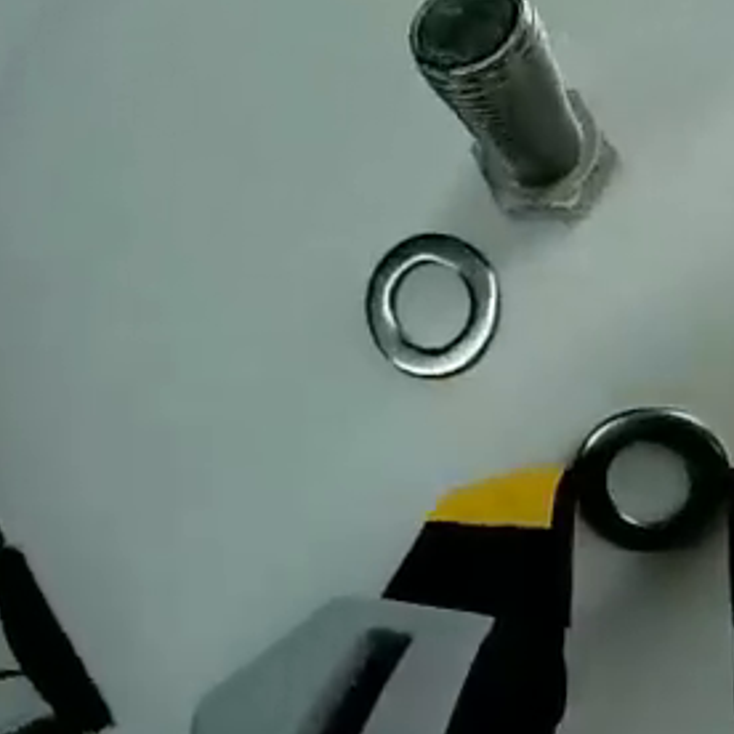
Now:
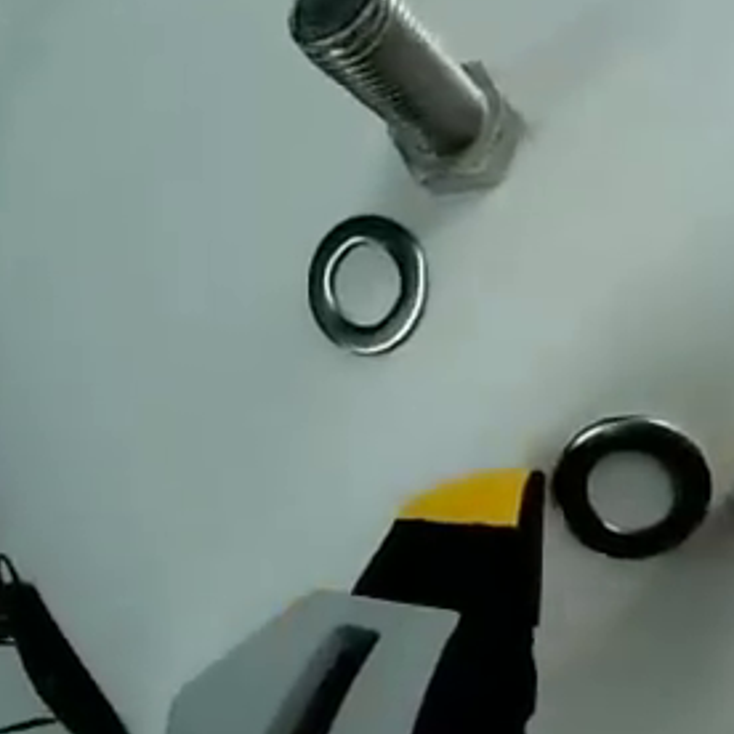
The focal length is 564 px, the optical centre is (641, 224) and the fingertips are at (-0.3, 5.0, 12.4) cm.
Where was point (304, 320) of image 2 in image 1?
[358, 333]
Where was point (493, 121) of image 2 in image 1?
[589, 154]
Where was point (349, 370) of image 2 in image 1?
[407, 390]
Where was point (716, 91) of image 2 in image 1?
out of view
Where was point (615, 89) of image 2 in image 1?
[709, 132]
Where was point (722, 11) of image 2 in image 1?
out of view
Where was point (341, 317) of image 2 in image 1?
[402, 337]
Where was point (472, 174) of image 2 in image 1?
[564, 207]
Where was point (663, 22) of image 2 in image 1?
out of view
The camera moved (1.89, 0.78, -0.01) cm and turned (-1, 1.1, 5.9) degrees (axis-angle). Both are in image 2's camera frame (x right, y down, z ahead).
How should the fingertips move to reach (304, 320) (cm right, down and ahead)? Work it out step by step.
Match in image 1: (358, 333)
Lens distortion: too large to triangulate
Estimated depth ≈ 13.5 cm
Right of the camera ≈ -9.4 cm
Down from the camera ≈ 2.7 cm
From the fingertips = (right, down, depth) − fingertips = (-9.4, 2.7, 13.5) − (-0.3, 5.0, 12.4) = (-9.1, -2.3, 1.1) cm
Is that point where the fingertips would close? no
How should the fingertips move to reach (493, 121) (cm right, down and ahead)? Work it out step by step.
Match in image 1: (589, 154)
Lens distortion: small
Without the rotation = (589, 154) rotated by (1, -1.1, -5.9) degrees = (570, 150)
Parallax in x = 570 − 493 = 77 px
Pixels from centre = 570 − 641 = -71 px
Depth = (focal length × move right − pixels from centre × move ahead) ÷ parallax = (564 × 1.89 − (-71) × (-0.01)) ÷ 77 = (1065.96 − 0.71) ÷ 77 = 1065.25 ÷ 77 = 13.8 cm
Right of the camera ≈ -3.8 cm
Down from the camera ≈ -2.7 cm
From the fingertips = (right, down, depth) − fingertips = (-3.8, -2.7, 13.8) − (-0.3, 5.0, 12.4) = (-3.5, -7.7, 1.4) cm
Is that point where the fingertips would close? no
